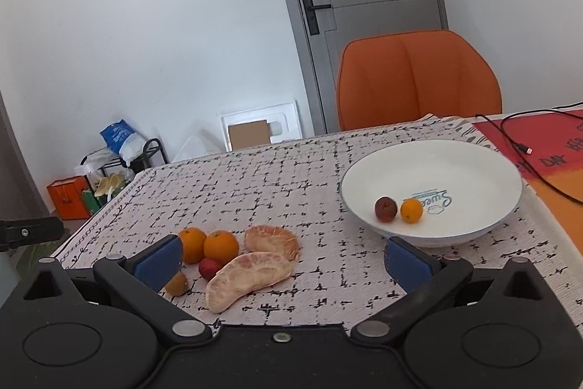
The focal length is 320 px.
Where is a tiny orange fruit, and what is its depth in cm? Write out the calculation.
Position in the image: (222, 248)
Edge pixels: (215, 260), (228, 231)
Apparent size = √((228 − 215)² + (260 − 231)²) = 32 px
Real size ≈ 3.4 cm
Distance from the camera = focal length × real size ÷ apparent size = 320 × 3.4 ÷ 32 = 34.0 cm
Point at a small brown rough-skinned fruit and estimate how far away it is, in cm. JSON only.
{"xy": [386, 206], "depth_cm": 31.2}
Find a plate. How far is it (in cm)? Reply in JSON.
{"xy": [466, 185], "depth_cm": 33.2}
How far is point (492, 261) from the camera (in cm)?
22.9
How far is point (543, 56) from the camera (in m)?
0.739
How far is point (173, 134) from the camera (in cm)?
199.8
